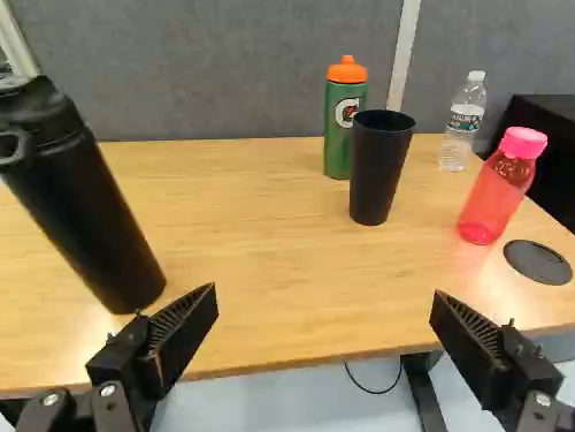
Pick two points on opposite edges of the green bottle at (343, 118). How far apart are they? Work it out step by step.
Actual size ≈ 22.1 cm
Edges: (339, 178), (349, 56)
Apparent size = √((349 - 339)² + (178 - 56)²) = 122 px
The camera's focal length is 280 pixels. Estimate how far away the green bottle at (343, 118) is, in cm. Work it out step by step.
Depth = focal length · actual size / apparent size = 280 · 22.1 / 122 = 50.7 cm
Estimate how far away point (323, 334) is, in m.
0.32
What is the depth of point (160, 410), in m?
0.85
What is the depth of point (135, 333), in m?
0.12
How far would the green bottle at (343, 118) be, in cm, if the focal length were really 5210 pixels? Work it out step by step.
Depth = focal length · actual size / apparent size = 5210 · 22.1 / 122 = 943.8 cm
